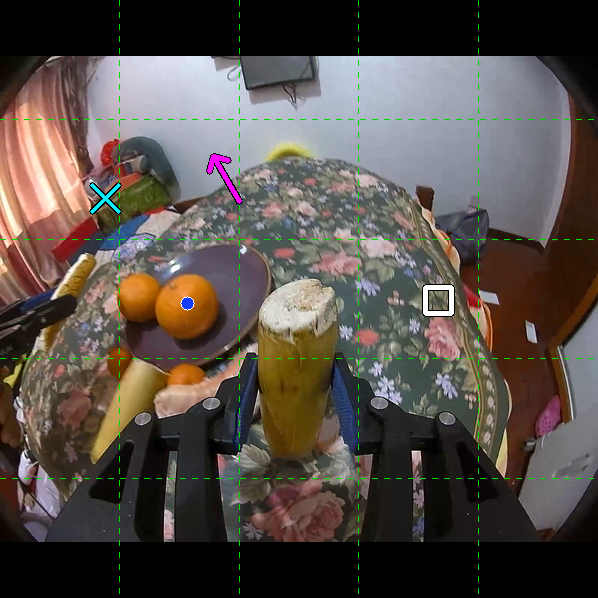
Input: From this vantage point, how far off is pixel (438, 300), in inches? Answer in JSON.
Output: {"estimate_in": 9.4}
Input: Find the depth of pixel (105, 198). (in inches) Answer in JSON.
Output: {"estimate_in": 44.3}
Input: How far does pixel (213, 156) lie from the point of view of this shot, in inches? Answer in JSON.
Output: {"estimate_in": 50.7}
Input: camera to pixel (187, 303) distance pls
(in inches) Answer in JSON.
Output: {"estimate_in": 7.7}
